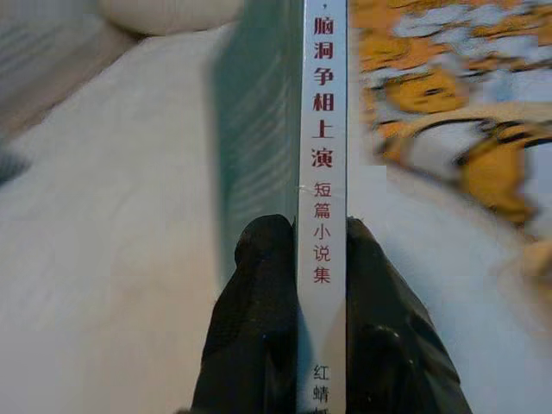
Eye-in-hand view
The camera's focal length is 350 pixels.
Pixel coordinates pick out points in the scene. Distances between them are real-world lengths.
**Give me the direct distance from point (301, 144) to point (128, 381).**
~31.8cm

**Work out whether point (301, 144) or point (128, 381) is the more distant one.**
point (128, 381)

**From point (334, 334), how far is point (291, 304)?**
~1.0cm

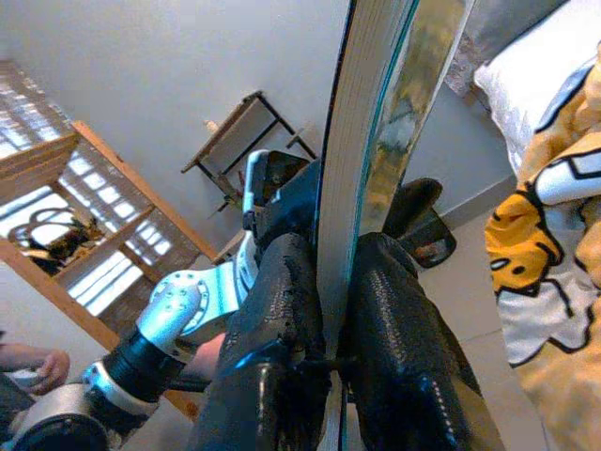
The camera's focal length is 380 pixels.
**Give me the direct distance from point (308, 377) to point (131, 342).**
~30.3cm

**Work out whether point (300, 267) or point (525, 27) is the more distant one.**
point (525, 27)

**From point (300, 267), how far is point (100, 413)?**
~31.7cm

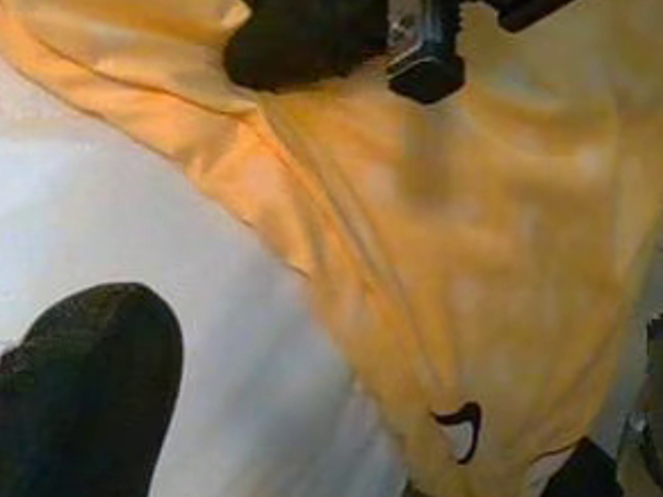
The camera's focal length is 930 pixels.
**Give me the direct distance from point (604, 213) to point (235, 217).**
~13.5cm

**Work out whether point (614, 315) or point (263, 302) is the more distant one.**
point (614, 315)

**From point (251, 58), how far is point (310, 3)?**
~3.3cm

